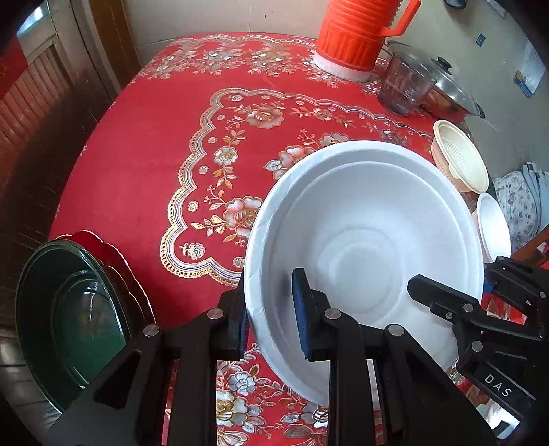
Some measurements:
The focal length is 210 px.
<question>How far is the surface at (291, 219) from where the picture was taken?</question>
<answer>The depth at the surface at (291, 219) is 11.0 cm.</answer>
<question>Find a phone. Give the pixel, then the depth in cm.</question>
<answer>The camera can't see the phone from here.</answer>
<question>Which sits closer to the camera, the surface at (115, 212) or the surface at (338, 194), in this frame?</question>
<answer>When the surface at (115, 212) and the surface at (338, 194) are compared by distance to the camera, the closer is the surface at (338, 194).</answer>
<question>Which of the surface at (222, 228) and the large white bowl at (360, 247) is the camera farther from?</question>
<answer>Checking the surface at (222, 228) against the large white bowl at (360, 247), the farther from the camera turns out to be the surface at (222, 228).</answer>
